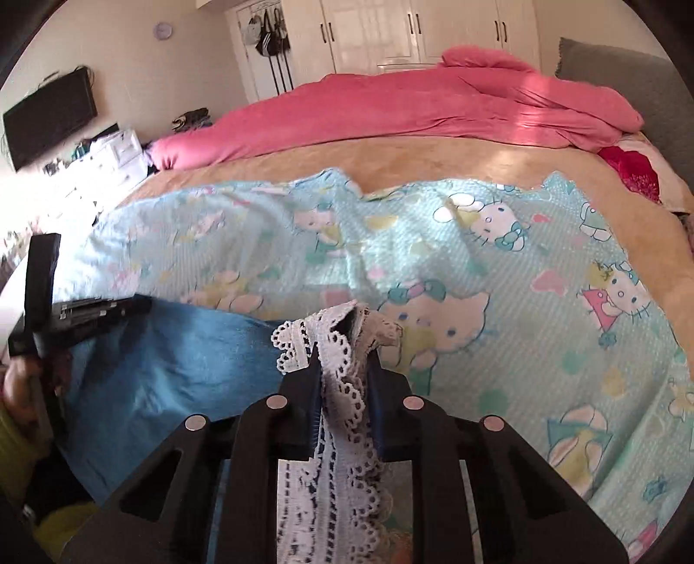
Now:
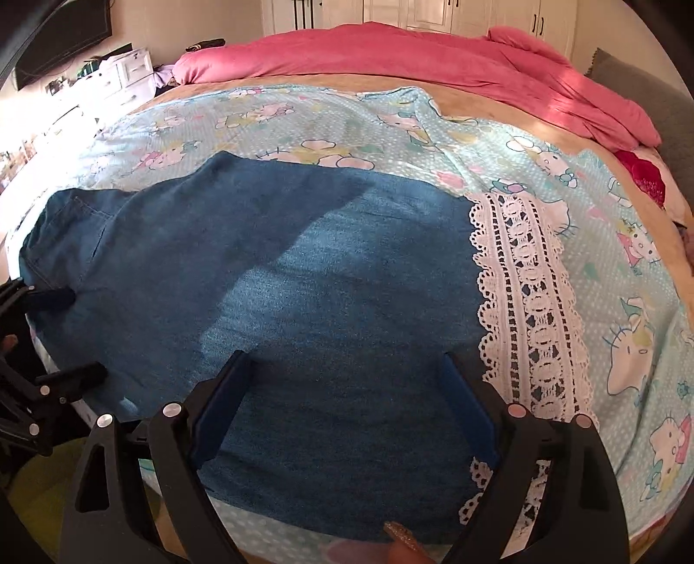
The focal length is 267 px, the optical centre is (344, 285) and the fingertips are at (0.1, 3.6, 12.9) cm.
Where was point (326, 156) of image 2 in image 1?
[226, 295]
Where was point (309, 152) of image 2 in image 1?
[216, 290]
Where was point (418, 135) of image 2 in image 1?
[328, 236]
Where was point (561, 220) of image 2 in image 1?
[473, 325]
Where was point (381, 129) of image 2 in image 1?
[290, 238]
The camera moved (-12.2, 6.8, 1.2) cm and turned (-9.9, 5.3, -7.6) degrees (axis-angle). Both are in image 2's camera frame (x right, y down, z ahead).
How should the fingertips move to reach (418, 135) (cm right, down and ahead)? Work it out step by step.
In image 1: (328, 236)
Lens distortion: too large to triangulate
Depth ≈ 26.9 cm
Right of the camera ≈ 8.7 cm
Down from the camera ≈ -17.6 cm
Offset = (right, down, depth) - fingertips = (8.7, -17.6, 26.9) - (0.1, 3.6, 12.9) = (8.6, -21.2, 14.0) cm
Between the fingers? no
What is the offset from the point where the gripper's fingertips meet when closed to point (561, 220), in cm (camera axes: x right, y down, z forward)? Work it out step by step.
In image 1: (473, 325)
Lens distortion: too large to triangulate
Depth ≈ 17.6 cm
Right of the camera ≈ 19.6 cm
Down from the camera ≈ -5.9 cm
Offset = (right, down, depth) - fingertips = (19.6, -5.9, 17.6) - (0.1, 3.6, 12.9) = (19.5, -9.5, 4.7) cm
Between the fingers? no
